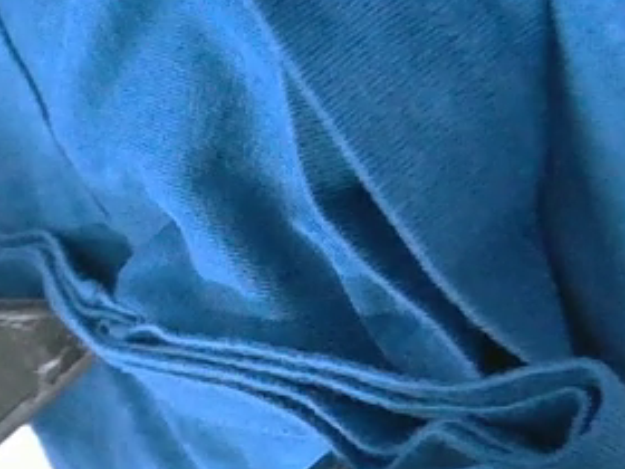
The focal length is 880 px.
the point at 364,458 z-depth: 132mm
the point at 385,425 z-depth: 131mm
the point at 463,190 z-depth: 114mm
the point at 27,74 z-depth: 202mm
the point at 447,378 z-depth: 125mm
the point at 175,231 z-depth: 169mm
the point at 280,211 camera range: 148mm
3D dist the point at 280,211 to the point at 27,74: 81mm
